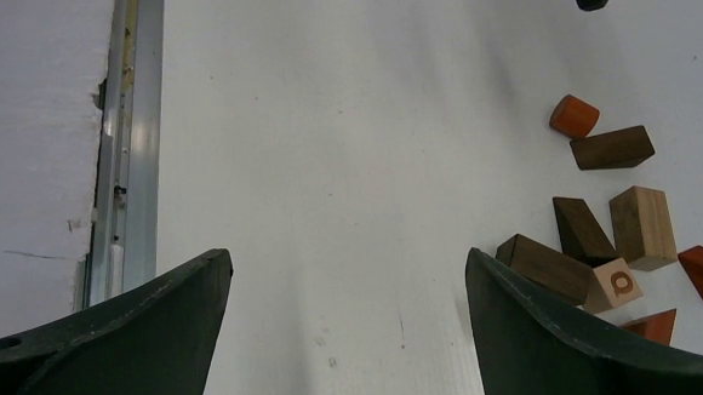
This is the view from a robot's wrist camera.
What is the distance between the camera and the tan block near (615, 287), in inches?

13 in.

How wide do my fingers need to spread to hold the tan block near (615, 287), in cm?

3 cm.

